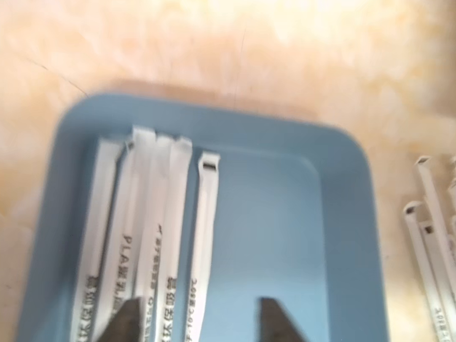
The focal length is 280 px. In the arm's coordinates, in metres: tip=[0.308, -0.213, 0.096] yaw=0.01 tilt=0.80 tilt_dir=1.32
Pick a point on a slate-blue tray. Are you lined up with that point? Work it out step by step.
Slate-blue tray: at (295, 238)
Going straight down, the gripper lands at: (164, 286)
Offset right in the picture ≈ 0.091 m
Offset up in the picture ≈ 0.026 m
Picture right, in the arm's axes = (cos(yaw), sin(yaw)) = (cos(0.01), sin(0.01)) = (1.000, 0.010)
Picture up, in the arm's axes = (-sin(yaw), cos(yaw)) = (-0.010, 1.000)
Move = offset right × picture right + offset up × picture up = 0.091 × (1.000, 0.010) + 0.026 × (-0.010, 1.000) = (0.091, 0.027) m
Goal = tip + move = (0.308, -0.213) + (0.091, 0.027) = (0.399, -0.186) m
Length of the move = √(0.091² + 0.027²) = 0.095 m
Lined up (within 0.02 m)? 0.095 ≥ 0.02, so no
